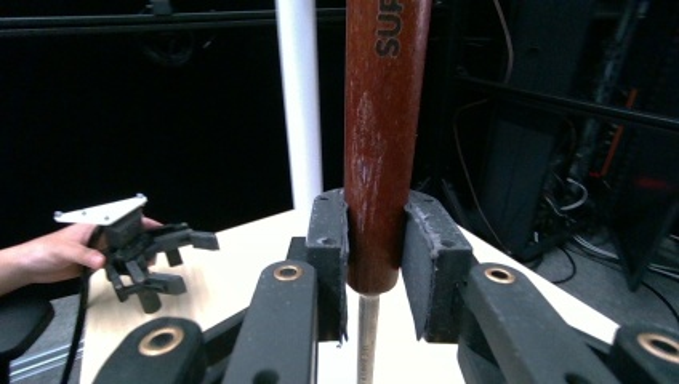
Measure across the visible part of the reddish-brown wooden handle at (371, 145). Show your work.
Real size ≈ 1.6 cm
Edges: (344, 144), (413, 148)
Size in the image = √((413 − 344)² + (148 − 144)²) = 69 px
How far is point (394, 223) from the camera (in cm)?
8.8
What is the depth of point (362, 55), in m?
0.073
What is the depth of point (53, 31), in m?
0.696
